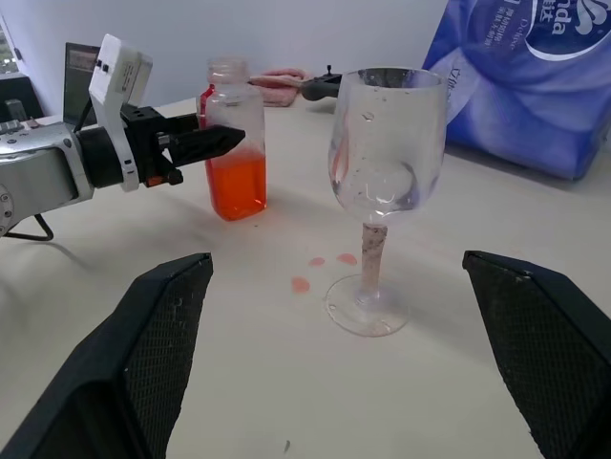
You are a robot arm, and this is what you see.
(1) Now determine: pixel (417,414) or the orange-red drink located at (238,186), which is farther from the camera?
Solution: The orange-red drink located at (238,186)
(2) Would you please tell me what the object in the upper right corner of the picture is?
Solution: It is a blue plastic package with white printing on it.
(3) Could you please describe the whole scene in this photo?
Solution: A pale tabletop is seen between two black, textured gripper fingers, with a stemmed glass standing near the middle. Another robot arm reaches in from the left and holds a clear bottle with some orange-red liquid in it. A blue package stands at the back right, and a few reddish drops are on the table.
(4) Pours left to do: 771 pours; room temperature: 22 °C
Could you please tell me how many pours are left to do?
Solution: 771 pours
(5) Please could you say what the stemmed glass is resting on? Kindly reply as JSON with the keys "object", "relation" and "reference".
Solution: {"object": "stemmed glass", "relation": "on", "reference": "table"}
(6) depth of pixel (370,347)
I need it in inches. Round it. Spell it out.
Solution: Eleven inches
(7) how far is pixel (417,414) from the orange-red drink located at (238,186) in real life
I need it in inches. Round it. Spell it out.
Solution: Eleven inches
